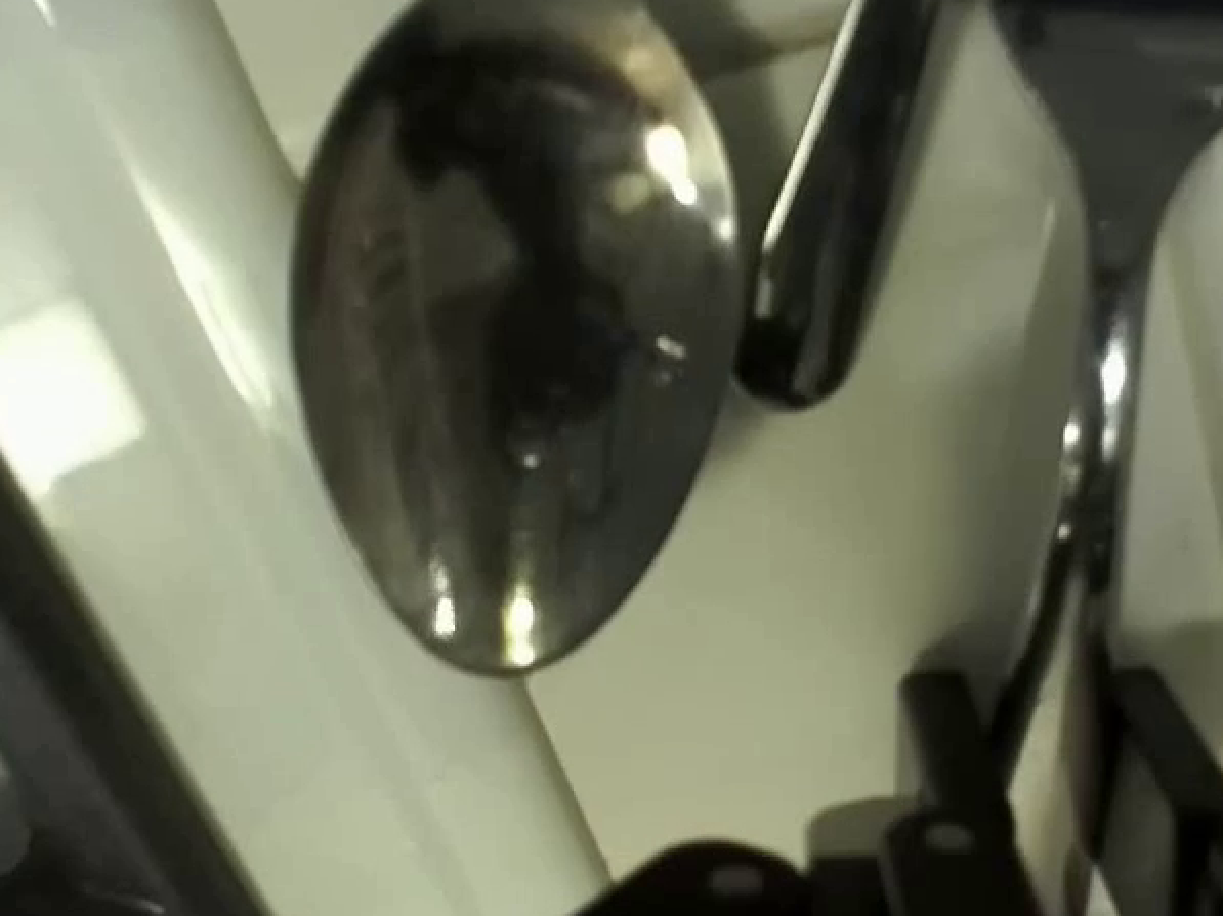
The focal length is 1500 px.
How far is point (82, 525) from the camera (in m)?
0.166
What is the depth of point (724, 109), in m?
0.140
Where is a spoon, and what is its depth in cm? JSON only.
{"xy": [521, 251], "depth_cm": 12.9}
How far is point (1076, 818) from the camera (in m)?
0.173
